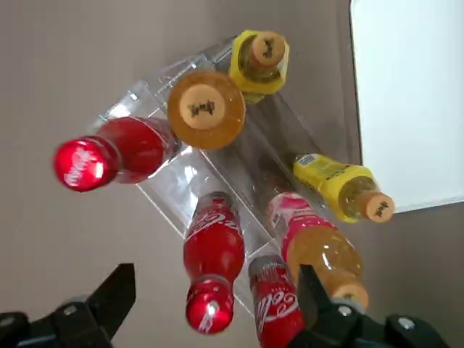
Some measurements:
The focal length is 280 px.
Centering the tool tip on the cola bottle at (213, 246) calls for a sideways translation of 0.7 centimeters left.
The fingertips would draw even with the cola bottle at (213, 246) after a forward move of 5.1 centimeters.
